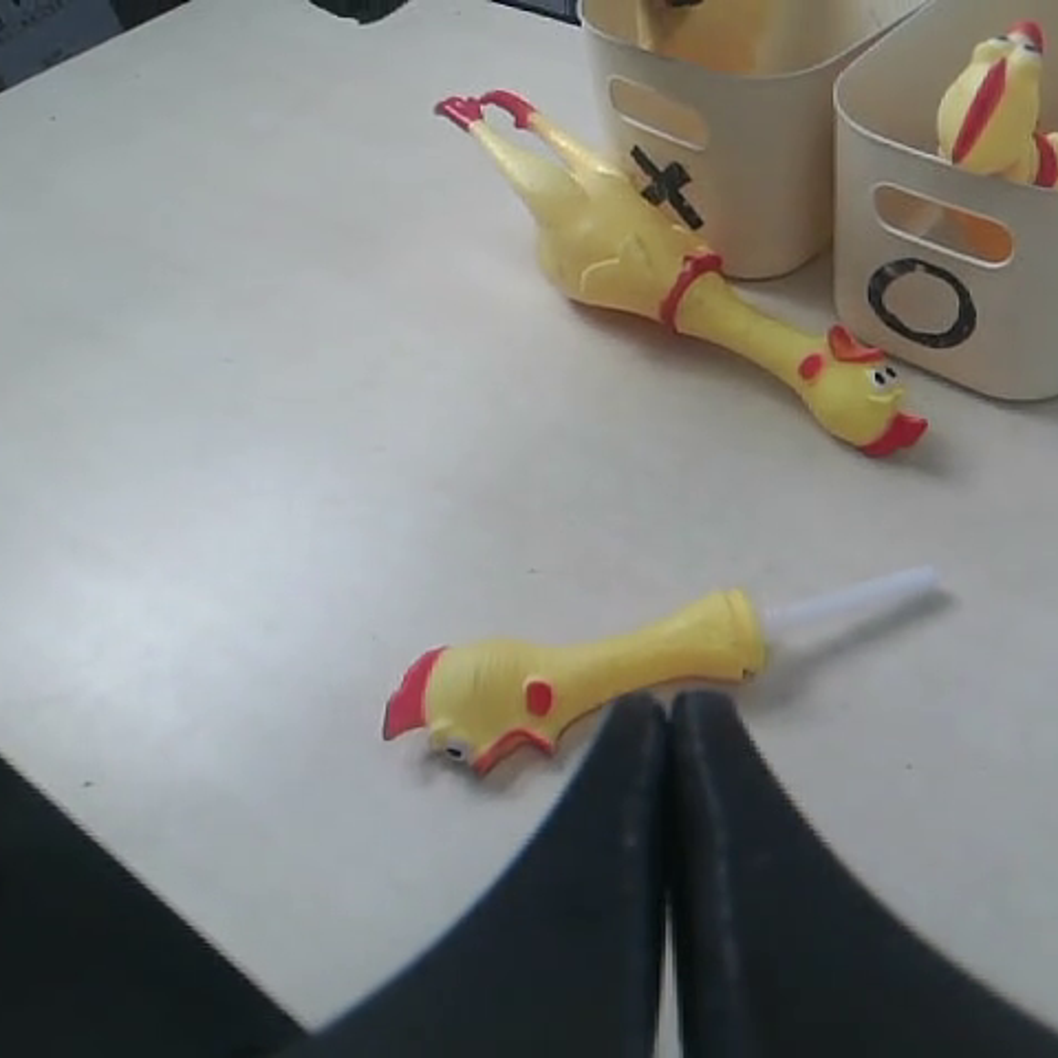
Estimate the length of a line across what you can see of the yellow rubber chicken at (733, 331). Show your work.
True span ≈ 29.5 cm
Edges: (496, 163), (901, 449)
Span in pixels = √((901 − 496)² + (449 − 163)²) = 496 px
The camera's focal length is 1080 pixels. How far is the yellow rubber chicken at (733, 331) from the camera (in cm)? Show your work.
Distance from the camera = focal length × true span / span in pixels = 1080 × 29.5 / 496 = 64.2 cm
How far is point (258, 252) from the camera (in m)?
0.746
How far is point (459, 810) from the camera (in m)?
0.463
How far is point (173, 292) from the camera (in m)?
0.721
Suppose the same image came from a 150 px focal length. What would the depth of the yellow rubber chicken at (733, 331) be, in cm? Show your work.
Distance from the camera = focal length × true span / span in pixels = 150 × 29.5 / 496 = 8.9 cm
